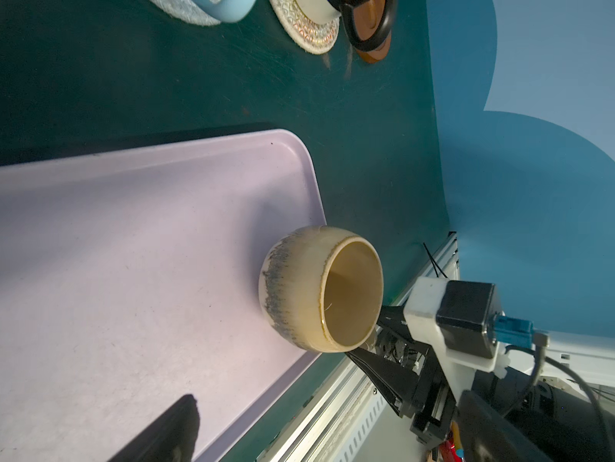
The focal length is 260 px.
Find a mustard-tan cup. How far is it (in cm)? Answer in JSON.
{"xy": [314, 288], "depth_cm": 17.7}
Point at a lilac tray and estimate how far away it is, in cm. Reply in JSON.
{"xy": [123, 240], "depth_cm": 16.5}
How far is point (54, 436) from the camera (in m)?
0.146
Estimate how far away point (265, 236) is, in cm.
24.4
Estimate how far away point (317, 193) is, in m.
0.277
